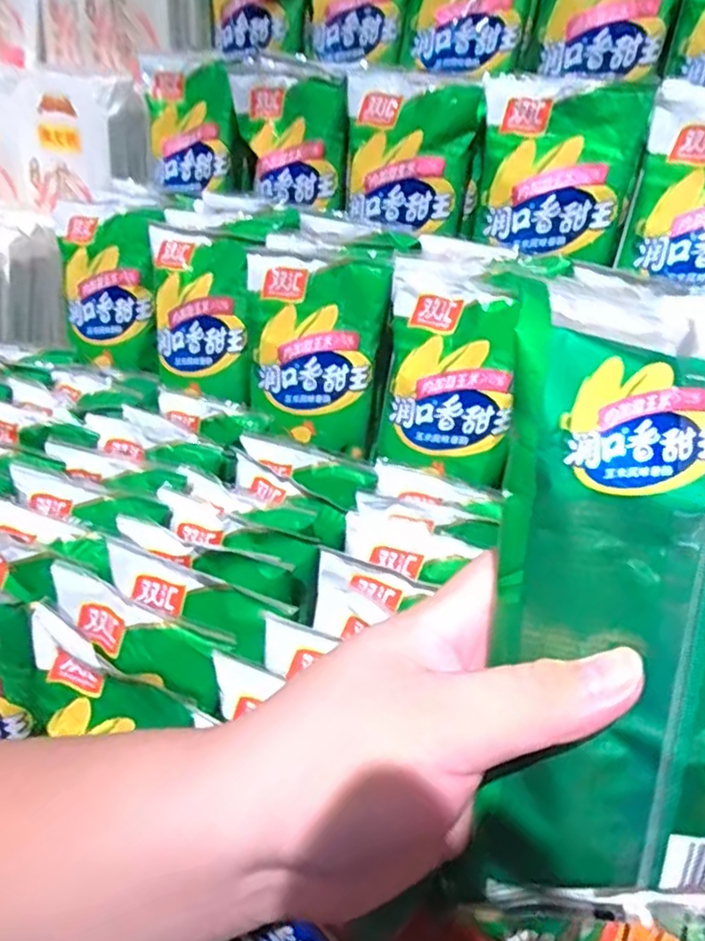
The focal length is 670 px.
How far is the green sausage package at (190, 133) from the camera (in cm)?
57.5
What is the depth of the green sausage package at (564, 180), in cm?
45.9
